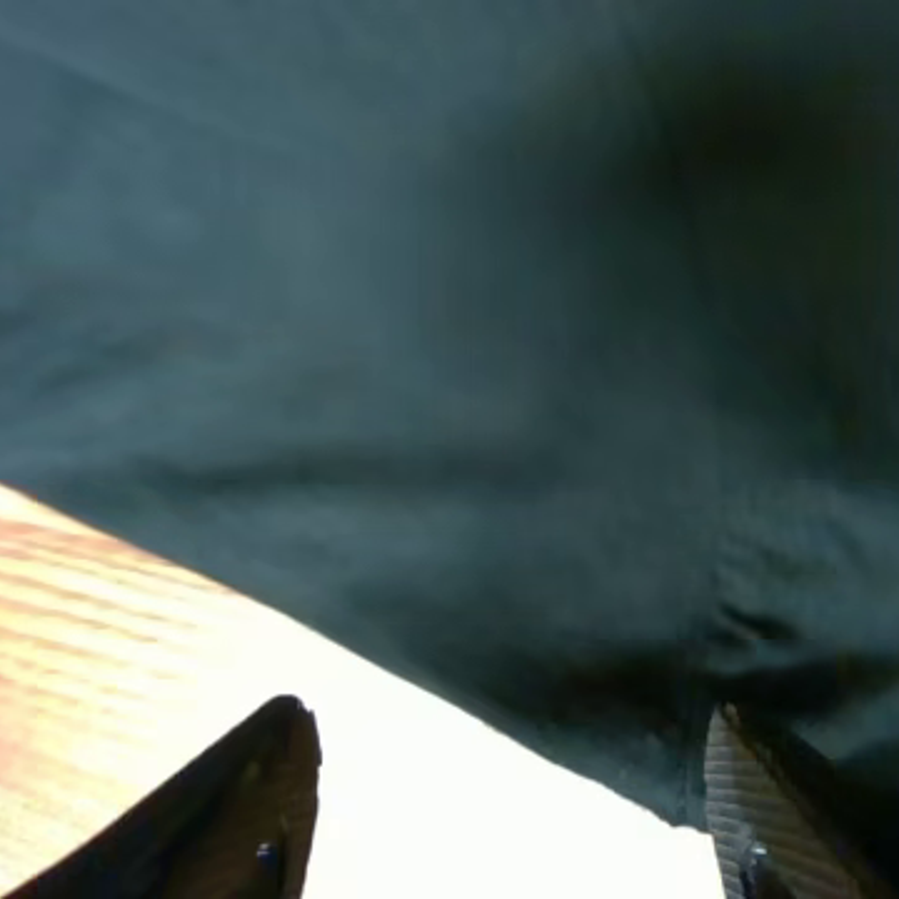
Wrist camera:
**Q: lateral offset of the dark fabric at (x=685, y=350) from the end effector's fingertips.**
right by 2.7 centimeters

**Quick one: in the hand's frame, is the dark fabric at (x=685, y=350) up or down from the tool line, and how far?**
up by 3.2 centimeters

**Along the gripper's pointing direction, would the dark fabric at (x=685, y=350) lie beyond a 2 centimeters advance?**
yes

